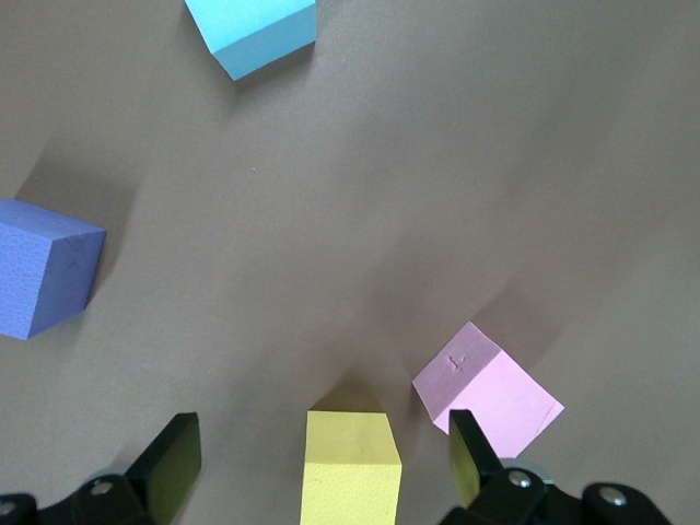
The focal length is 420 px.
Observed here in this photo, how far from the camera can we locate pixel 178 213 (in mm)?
283

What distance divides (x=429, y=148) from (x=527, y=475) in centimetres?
22.7

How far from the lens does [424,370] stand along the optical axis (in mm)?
315

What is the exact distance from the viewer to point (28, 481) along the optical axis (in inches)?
12.15

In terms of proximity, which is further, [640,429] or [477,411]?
[640,429]

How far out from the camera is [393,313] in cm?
30.8

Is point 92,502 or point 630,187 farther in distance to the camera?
point 630,187

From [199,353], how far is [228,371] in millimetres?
24

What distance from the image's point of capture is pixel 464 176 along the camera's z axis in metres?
0.294

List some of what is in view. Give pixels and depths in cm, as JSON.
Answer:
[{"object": "pink block", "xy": [489, 391], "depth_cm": 26.2}, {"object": "yellow block", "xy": [352, 466], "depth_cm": 26.0}]

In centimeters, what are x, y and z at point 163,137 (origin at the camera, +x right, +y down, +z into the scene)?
(-12.3, -8.2, 27.3)

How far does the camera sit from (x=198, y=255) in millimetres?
289

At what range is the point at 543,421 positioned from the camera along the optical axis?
0.881 feet

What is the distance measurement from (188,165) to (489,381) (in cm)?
23.7

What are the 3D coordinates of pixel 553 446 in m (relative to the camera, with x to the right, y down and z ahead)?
(0.163, 0.148, 0.340)

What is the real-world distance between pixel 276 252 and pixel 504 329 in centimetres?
17.9

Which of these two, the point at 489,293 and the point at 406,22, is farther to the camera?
the point at 489,293

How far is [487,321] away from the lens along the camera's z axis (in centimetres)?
31.5
